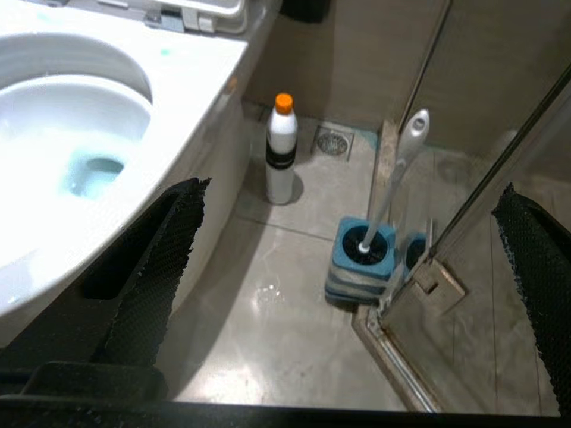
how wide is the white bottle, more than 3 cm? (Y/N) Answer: Y
